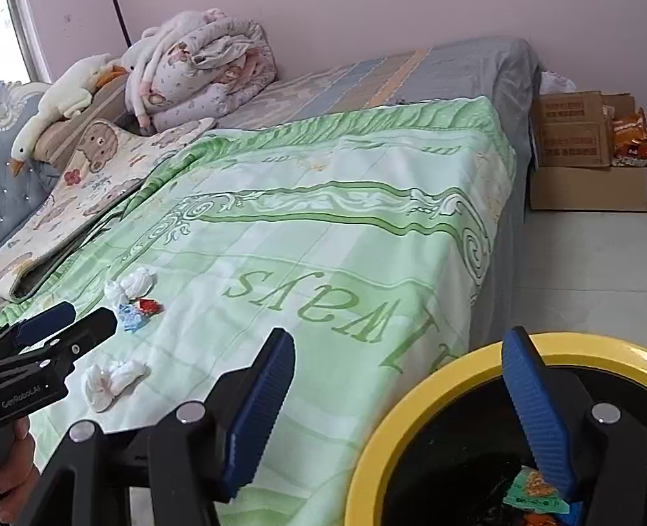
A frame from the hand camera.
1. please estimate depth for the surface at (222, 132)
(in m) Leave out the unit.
1.162
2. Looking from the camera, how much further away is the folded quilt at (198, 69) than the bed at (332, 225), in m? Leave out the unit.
0.906
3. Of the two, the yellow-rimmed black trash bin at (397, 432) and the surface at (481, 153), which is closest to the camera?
yellow-rimmed black trash bin at (397, 432)
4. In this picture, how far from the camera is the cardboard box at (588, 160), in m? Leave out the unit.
1.062
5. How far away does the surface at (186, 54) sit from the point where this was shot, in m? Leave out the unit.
1.363
